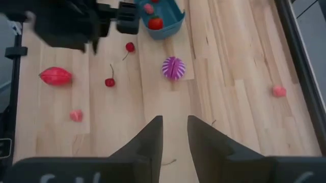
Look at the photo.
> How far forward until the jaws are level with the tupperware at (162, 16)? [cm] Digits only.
41
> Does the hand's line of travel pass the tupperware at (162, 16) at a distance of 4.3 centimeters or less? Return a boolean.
False
